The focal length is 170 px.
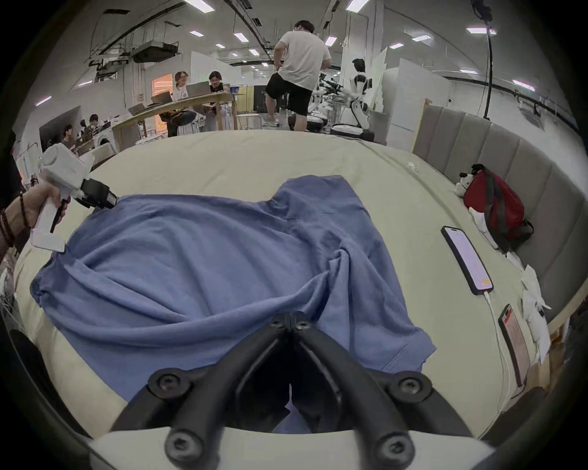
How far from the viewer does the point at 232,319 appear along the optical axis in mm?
116

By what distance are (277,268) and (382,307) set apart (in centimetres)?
11.3

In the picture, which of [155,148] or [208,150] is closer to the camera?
[208,150]

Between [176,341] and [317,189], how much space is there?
284mm

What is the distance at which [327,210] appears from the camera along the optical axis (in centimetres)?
25.4

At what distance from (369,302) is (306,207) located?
15.7 centimetres

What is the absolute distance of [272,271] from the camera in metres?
0.182

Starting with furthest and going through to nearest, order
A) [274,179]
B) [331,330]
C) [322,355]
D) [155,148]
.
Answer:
[155,148] > [274,179] > [331,330] > [322,355]

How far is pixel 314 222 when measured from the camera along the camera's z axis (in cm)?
22.8

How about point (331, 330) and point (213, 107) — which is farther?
point (213, 107)

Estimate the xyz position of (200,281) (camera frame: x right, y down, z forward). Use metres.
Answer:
(-0.100, 0.050, 0.165)

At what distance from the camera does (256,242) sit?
20.9cm

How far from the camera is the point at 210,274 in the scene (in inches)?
6.81

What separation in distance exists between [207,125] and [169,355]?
2.665 metres

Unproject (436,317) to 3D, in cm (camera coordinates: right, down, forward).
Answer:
(17.3, 10.0, 14.9)

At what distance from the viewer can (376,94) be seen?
2262 mm

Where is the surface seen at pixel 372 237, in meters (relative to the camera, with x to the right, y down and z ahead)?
(0.103, 0.003, 0.214)

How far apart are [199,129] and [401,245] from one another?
3196 millimetres

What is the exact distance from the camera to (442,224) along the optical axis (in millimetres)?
293

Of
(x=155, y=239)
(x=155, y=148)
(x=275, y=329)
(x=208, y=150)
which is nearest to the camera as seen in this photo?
(x=275, y=329)

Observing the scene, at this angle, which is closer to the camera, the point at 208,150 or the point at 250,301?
the point at 250,301

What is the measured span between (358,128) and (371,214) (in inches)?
109.18

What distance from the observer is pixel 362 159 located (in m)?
0.526
